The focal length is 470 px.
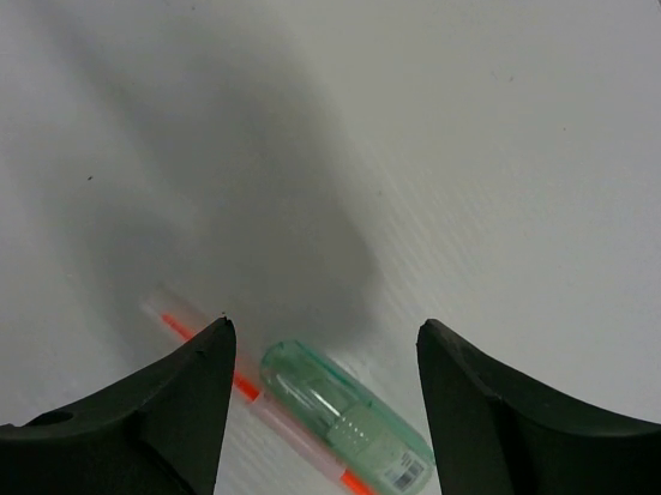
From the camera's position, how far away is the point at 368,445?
179mm

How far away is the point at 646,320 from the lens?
0.696 feet

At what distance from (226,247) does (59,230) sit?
0.057 m

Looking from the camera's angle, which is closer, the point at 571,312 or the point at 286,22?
the point at 286,22

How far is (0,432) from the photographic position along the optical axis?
0.067 metres

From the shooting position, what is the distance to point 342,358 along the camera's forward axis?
18.6cm

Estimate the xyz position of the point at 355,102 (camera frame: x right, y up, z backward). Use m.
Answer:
(0.009, 0.054, -0.178)

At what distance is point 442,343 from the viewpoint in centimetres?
11.8

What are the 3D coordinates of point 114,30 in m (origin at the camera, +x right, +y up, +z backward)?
(-0.073, 0.073, -0.160)

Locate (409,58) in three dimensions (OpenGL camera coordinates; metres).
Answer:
(0.030, 0.072, -0.180)

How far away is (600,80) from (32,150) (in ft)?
0.718

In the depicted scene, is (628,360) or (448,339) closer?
(448,339)

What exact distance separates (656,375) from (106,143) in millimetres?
255

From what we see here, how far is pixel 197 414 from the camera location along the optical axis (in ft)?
0.344

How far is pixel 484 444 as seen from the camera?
0.281ft

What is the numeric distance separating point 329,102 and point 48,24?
96 mm

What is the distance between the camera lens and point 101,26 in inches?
6.27

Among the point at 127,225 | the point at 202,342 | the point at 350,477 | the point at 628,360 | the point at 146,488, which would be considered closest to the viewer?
the point at 146,488

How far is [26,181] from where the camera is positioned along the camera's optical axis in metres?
0.159

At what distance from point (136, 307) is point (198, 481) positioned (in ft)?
0.270

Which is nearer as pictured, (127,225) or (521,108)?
(127,225)

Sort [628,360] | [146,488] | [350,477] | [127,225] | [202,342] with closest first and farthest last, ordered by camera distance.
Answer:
[146,488] < [202,342] < [127,225] < [350,477] < [628,360]
